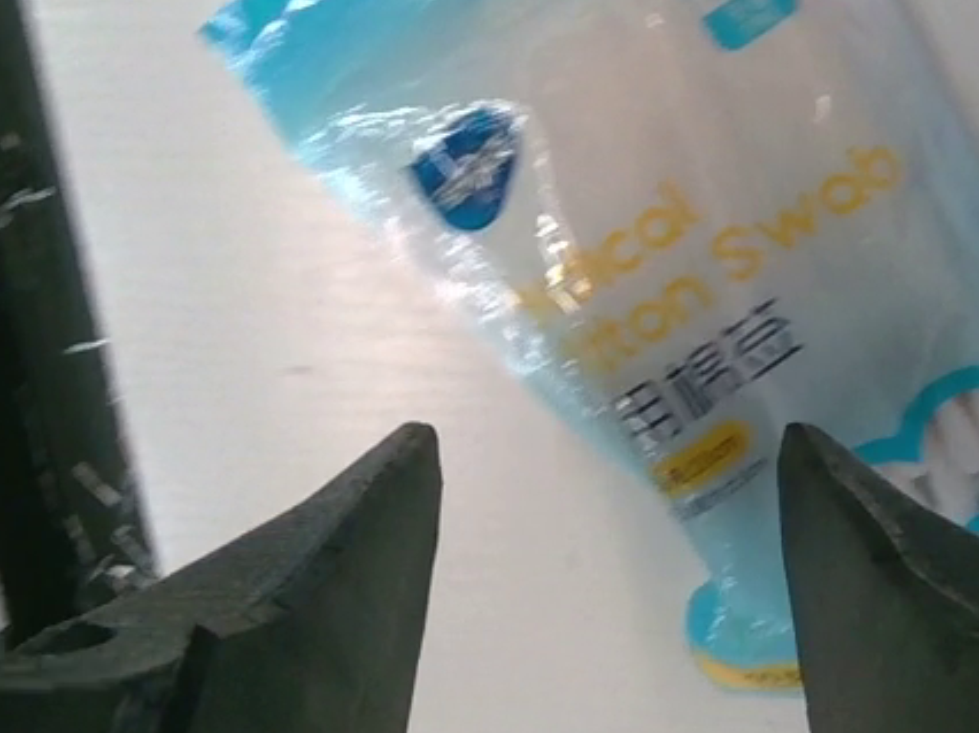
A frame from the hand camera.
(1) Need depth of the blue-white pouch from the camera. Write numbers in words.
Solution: sixteen centimetres
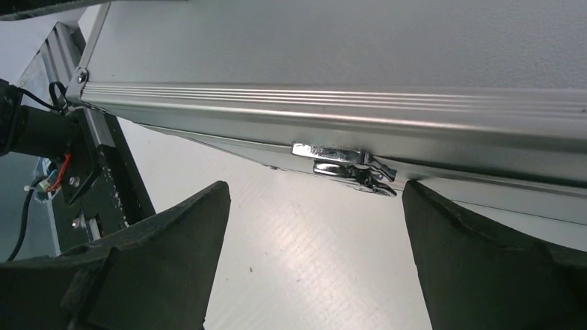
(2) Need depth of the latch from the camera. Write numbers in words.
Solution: twelve centimetres
